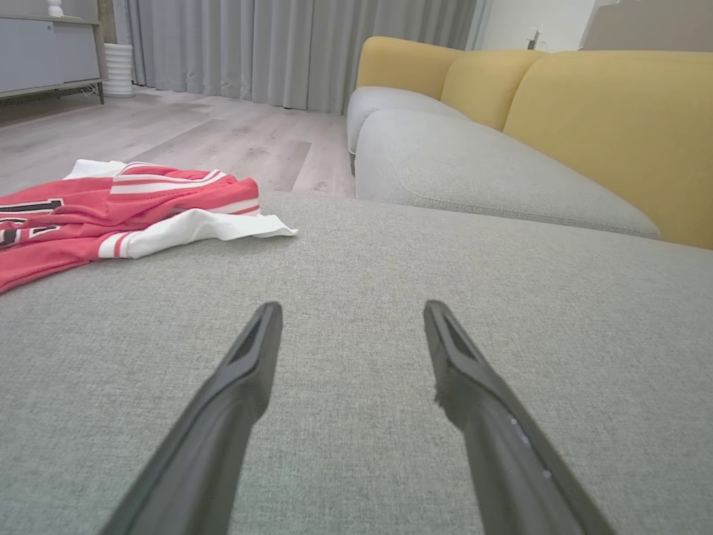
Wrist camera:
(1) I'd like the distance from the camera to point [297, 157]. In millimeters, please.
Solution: About 2026mm.
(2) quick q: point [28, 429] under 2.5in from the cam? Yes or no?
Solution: No.
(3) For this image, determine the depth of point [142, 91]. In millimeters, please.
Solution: About 3128mm.
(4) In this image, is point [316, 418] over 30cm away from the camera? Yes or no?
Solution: No.
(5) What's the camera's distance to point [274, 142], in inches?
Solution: About 89in.
